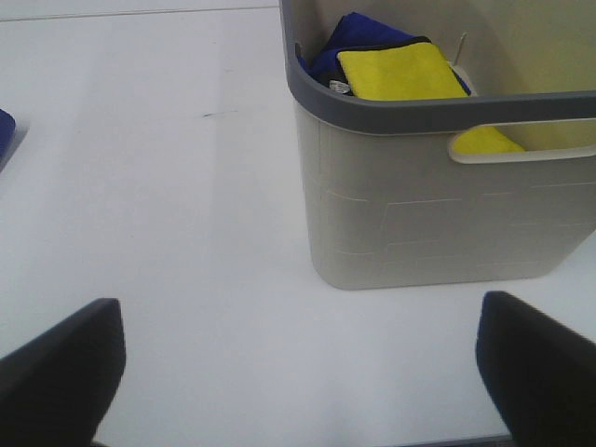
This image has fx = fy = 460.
finger alignment to the yellow cloth at (402, 71) - 12 cm right / 3 cm up
the yellow cloth at (402, 71) approach depth from the jaw tips - 39 cm
